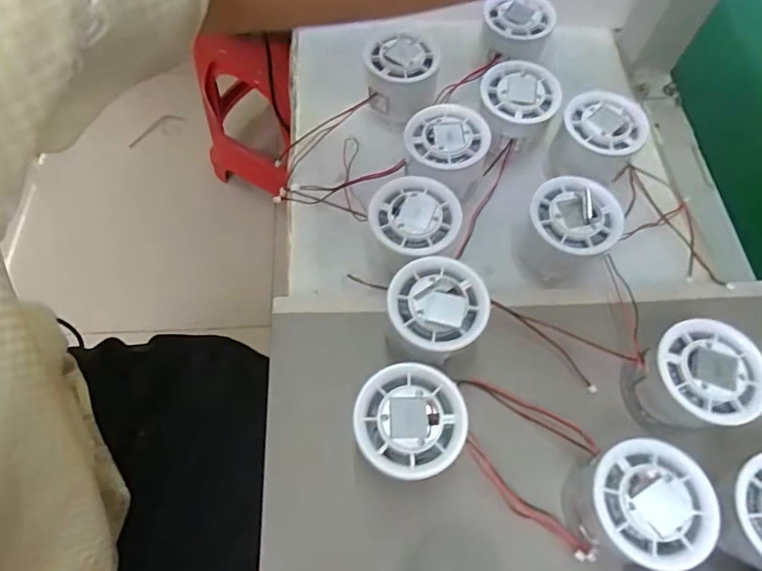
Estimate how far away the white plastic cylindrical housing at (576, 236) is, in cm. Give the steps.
Endpoints: (572, 176), (572, 284)
Real span ~ 7.2 cm
Span in the image = 284 - 176 = 108 px
Focal length ~ 510 px
Distance = focal length * real span / span in the image = 510 * 7.2 / 108 = 34.0 cm
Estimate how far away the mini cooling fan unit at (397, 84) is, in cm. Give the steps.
Endpoints: (401, 31), (401, 125)
Real span ~ 7.3 cm
Span in the image = 125 - 31 = 94 px
Distance = focal length * real span / span in the image = 510 * 7.3 / 94 = 39.6 cm
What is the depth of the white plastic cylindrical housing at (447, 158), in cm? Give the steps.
Endpoints: (459, 105), (460, 200)
Real span ~ 6.8 cm
Span in the image = sqrt((460 - 459)**2 + (200 - 105)**2) = 95 px
Distance = focal length * real span / span in the image = 510 * 6.8 / 95 = 36.5 cm
